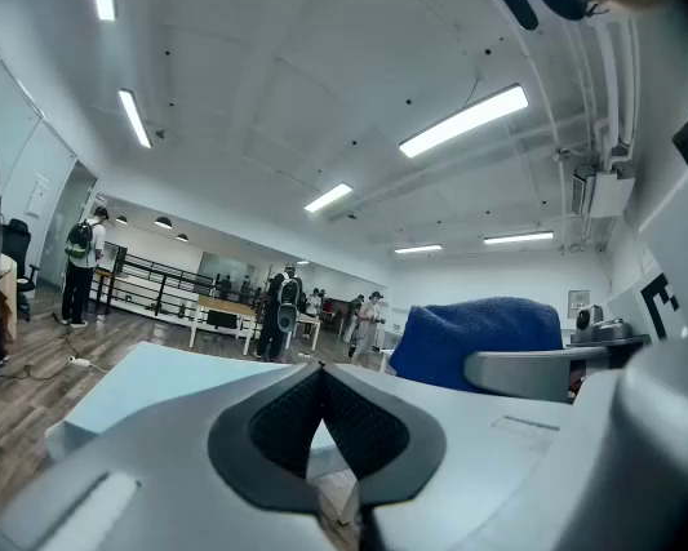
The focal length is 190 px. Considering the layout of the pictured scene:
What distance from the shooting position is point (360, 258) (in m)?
5.786

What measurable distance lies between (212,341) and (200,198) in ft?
9.511

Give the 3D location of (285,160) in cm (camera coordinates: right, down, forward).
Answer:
(-105.6, -217.7, 322.9)

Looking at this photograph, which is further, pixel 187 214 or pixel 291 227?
pixel 291 227

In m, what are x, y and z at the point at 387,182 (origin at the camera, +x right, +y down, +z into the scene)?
(0.827, -1.684, 3.341)

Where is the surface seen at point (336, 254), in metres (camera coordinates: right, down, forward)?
(-0.207, -0.564, 5.284)

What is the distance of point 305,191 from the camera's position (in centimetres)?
409.9

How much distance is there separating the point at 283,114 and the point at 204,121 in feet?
4.958

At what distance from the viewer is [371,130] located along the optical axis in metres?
2.357

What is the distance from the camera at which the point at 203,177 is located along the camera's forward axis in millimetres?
3183

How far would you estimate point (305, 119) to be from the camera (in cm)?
230.5

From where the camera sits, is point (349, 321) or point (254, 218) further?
point (349, 321)

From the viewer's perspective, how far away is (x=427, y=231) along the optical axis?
14.766ft

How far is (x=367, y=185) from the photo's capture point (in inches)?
139.18

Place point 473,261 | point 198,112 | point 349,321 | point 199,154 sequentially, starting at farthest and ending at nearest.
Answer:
point 349,321 → point 473,261 → point 199,154 → point 198,112

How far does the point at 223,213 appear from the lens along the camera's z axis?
352.9 cm

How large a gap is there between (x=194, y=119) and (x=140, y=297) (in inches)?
143.27

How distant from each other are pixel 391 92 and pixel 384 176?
4.976 ft

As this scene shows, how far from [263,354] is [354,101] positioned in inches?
161.55

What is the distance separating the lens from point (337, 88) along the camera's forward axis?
179.0 cm

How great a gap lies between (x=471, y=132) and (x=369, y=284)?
5.252 metres

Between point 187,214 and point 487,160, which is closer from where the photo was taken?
point 487,160

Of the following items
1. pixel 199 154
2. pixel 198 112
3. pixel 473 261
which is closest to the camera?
pixel 198 112
